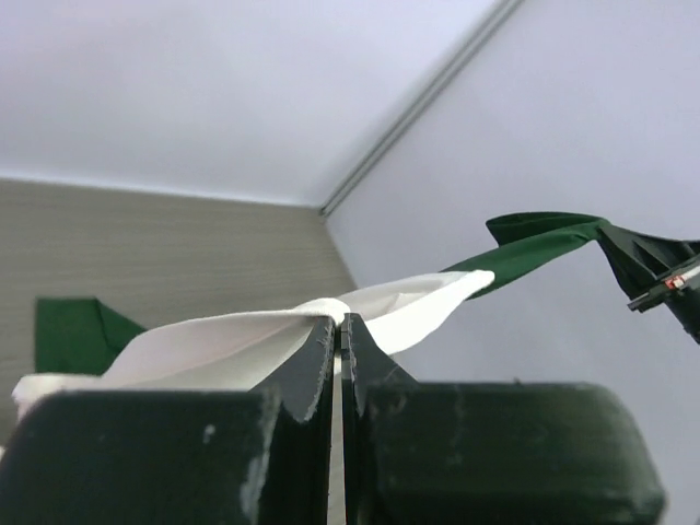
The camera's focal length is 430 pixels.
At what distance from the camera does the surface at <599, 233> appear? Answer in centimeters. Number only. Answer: 47.0
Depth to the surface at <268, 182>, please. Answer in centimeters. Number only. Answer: 102.7
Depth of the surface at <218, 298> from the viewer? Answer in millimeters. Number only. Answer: 816
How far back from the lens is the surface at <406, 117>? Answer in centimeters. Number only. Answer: 103.8
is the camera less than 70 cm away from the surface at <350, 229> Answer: no
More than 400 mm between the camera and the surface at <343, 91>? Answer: yes
